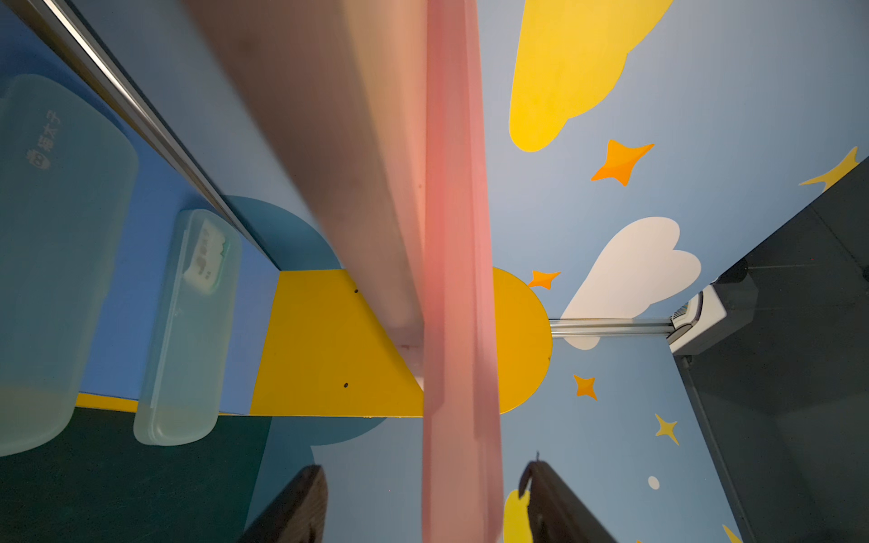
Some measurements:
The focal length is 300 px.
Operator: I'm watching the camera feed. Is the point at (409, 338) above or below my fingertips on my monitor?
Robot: Above.
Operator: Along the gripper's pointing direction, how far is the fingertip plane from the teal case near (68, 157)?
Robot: About 0.154 m.
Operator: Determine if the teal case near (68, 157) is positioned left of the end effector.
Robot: Yes.
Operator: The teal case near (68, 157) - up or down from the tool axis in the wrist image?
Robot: Up.
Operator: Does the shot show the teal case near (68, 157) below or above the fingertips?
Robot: Above.
